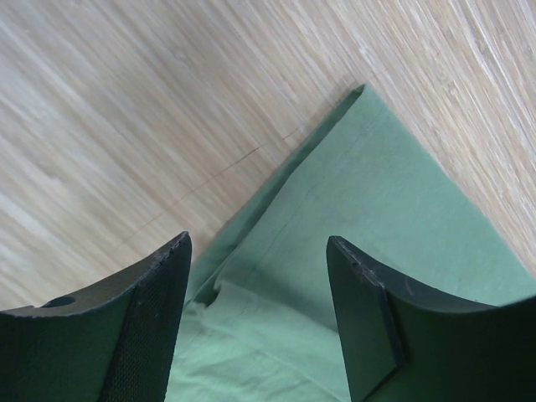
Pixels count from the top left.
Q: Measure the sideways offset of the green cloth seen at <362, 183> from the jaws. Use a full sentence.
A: The sideways correction needed to align the end effector with the green cloth is 6.1 centimetres to the right.
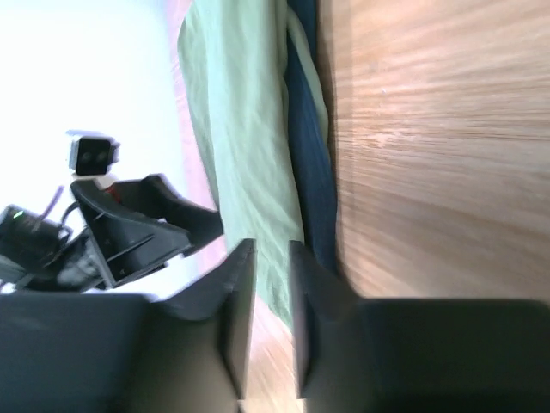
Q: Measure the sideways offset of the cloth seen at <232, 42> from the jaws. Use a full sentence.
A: The sideways correction needed to align the end effector with the cloth seen at <232, 42> is 2.1 centimetres to the left.
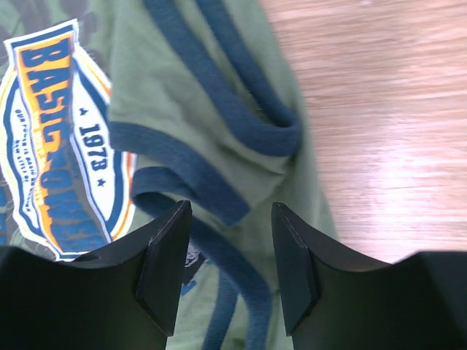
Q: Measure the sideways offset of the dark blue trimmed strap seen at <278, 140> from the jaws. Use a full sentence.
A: The sideways correction needed to align the end effector with the dark blue trimmed strap seen at <278, 140> is 2.8 centimetres to the right.
